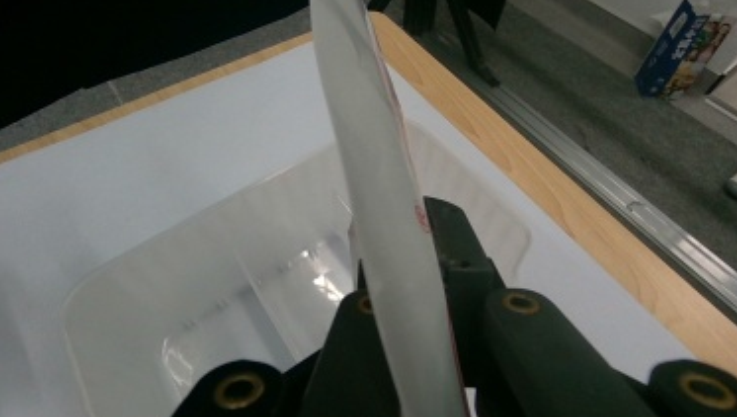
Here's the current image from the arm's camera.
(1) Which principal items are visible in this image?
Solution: A gripper, a thin pale item, a translucent container, a table and a colourful box.
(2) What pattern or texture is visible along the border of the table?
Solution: A light wood grain.
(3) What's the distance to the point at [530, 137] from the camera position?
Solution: Measured from the camera, the point at [530, 137] is 124.3 centimetres away.
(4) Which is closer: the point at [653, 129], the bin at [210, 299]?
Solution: In the depth comparison of the point at [653, 129] and the bin at [210, 299], the closer one is the bin at [210, 299].
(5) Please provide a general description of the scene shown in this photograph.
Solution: A dark gripper holds a thin, pale item upright above a white tabletop with a wood-coloured edge. Behind it on the table is a translucent plastic container. Beyond the table, a grey floor is visible, with a colourful box in the upper right corner.
